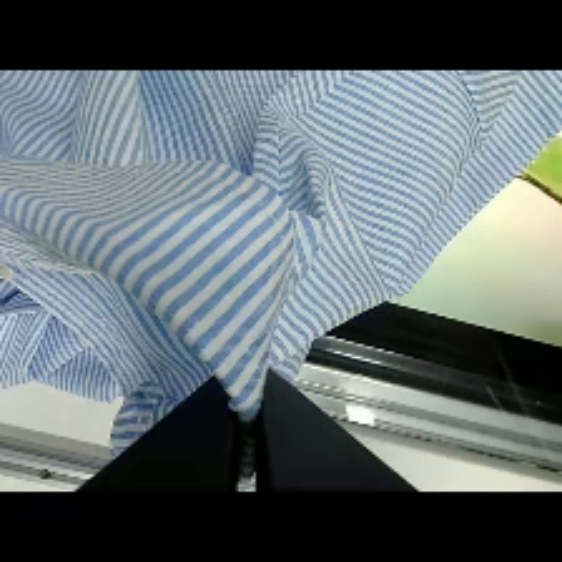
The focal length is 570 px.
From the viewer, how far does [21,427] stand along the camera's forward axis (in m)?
0.47

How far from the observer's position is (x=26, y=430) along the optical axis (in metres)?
0.47

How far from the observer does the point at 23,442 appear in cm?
47.2

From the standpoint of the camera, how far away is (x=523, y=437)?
0.45 metres

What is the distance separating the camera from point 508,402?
1.445 feet

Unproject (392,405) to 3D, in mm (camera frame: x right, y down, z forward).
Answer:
(115, 72, 443)

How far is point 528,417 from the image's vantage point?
1.454 feet

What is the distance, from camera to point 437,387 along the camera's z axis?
0.44m

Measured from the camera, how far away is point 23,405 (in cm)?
46.0

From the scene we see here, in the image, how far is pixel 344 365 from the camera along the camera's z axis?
1.430 feet
